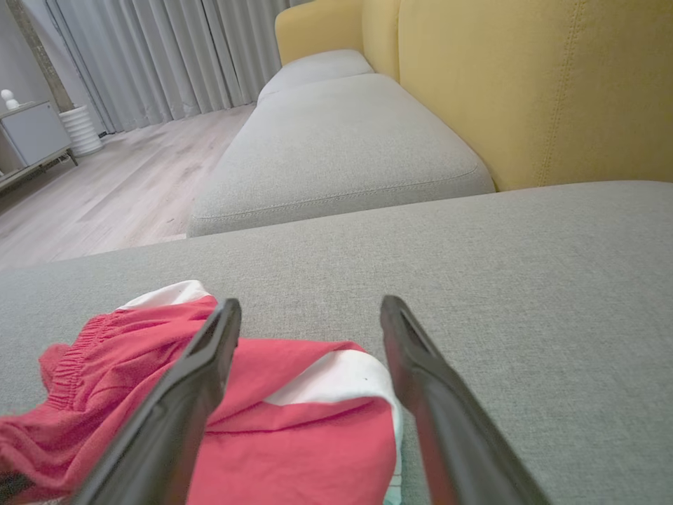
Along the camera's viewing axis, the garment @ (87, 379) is 195 mm out.
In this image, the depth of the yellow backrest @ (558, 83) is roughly 494 mm.
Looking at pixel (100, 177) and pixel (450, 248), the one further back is pixel (100, 177).
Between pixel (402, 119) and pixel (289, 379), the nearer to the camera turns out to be pixel (289, 379).
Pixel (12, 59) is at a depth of 2543 mm.
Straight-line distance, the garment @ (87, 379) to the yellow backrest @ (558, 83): 617 mm.
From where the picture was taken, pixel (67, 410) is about 180 mm away.
